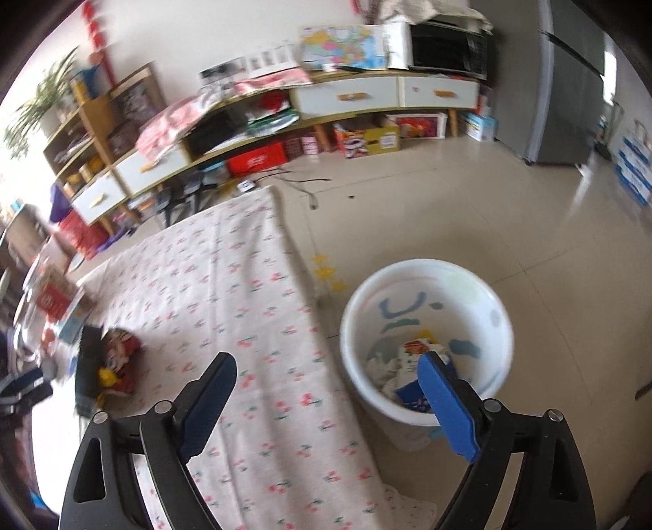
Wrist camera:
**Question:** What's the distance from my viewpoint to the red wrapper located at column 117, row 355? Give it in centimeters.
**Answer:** 21.8 cm

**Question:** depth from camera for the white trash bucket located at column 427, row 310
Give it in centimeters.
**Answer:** 35.2 cm

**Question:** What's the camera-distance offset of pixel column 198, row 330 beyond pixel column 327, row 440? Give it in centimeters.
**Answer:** 8.0 cm

